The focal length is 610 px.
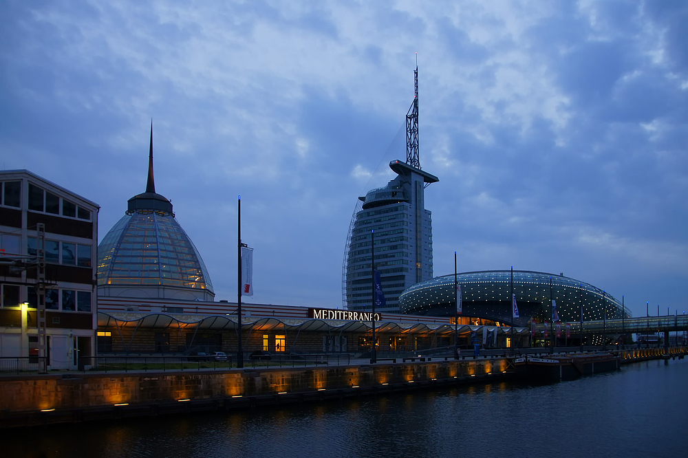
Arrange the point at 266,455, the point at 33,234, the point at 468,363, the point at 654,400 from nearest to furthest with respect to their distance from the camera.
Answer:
1. the point at 266,455
2. the point at 33,234
3. the point at 654,400
4. the point at 468,363

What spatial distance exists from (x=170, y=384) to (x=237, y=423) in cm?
550

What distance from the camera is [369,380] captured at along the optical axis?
56469 mm

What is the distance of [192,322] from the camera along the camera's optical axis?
79375 millimetres

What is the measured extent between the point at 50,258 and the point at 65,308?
13.5 ft

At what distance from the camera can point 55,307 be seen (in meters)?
47.1

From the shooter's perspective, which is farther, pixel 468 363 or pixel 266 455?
pixel 468 363

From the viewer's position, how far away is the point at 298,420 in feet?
138

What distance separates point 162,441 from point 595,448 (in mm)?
24686

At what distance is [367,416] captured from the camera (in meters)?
44.8

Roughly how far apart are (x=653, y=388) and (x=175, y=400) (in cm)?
5298

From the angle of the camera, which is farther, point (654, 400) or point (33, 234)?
point (654, 400)

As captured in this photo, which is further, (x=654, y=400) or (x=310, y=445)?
(x=654, y=400)

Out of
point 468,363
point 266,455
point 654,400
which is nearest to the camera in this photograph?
point 266,455

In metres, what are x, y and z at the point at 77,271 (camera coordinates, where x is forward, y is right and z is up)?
(48.81, -21.19, -3.36)

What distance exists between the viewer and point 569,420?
4472 centimetres

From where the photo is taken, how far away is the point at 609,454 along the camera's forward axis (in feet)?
111

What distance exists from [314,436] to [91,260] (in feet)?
81.7

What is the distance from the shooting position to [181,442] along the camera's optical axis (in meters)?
34.1

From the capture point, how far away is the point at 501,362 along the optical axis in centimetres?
7806

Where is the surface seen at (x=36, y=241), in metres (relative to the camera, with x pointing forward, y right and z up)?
(45.88, -23.00, -0.95)

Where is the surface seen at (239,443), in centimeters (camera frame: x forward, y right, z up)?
(3462, -592, -1212)

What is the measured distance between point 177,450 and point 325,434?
963 cm
